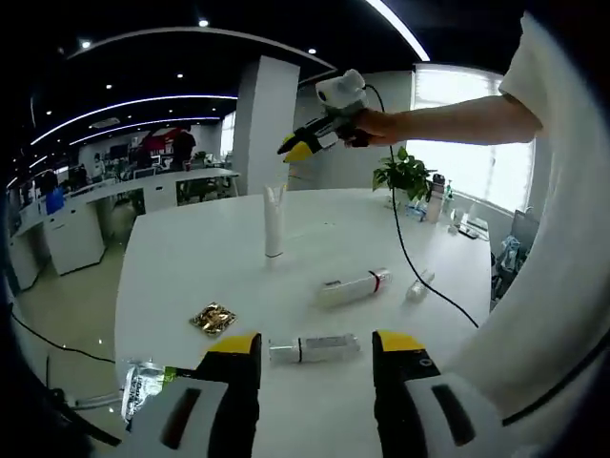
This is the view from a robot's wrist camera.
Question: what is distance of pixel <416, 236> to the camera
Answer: 73.5 centimeters.

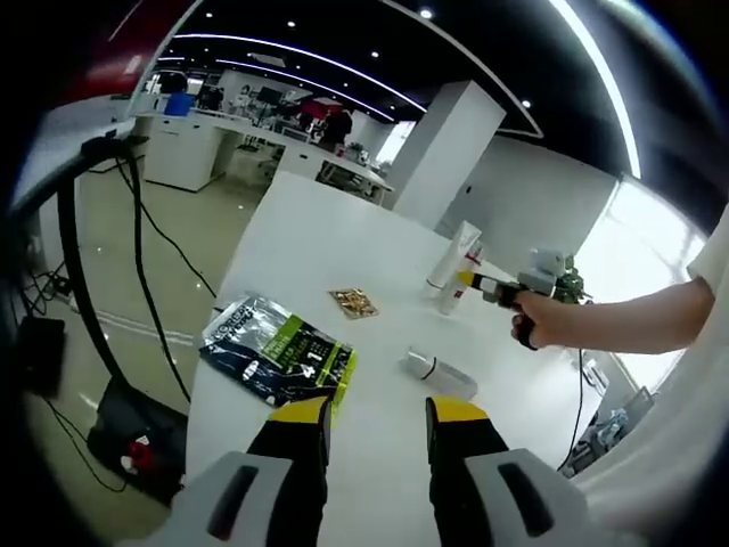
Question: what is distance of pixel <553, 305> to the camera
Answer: 29.4 centimeters.

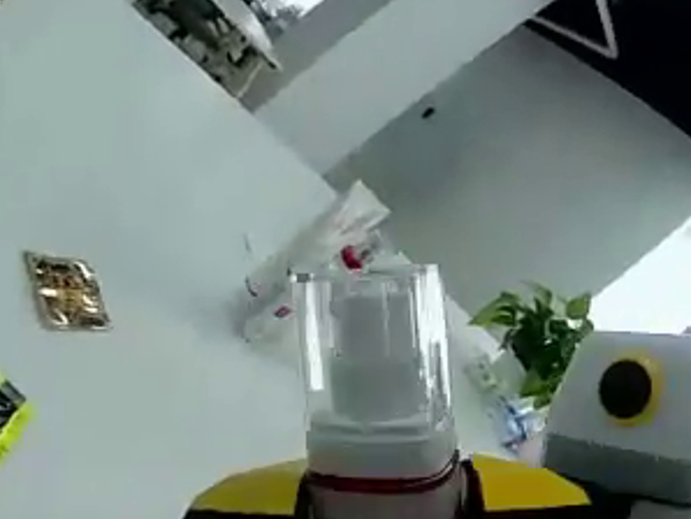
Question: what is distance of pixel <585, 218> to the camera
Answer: 274.5 centimeters.

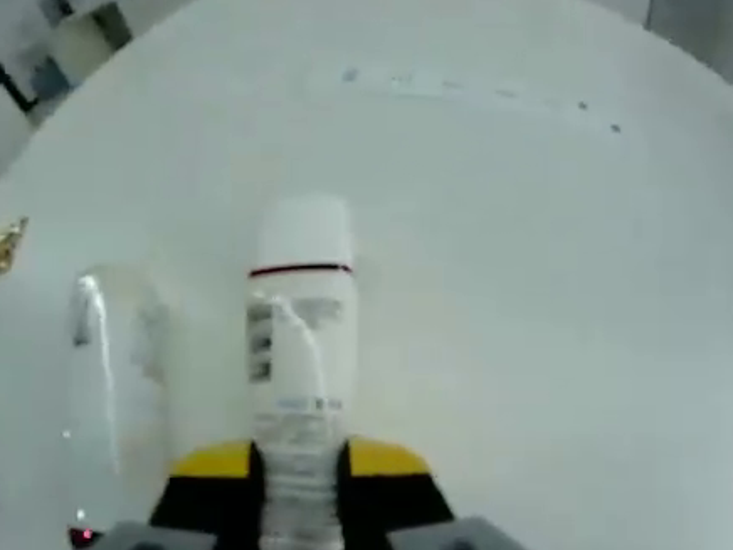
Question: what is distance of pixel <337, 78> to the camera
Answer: 26.4 centimeters.

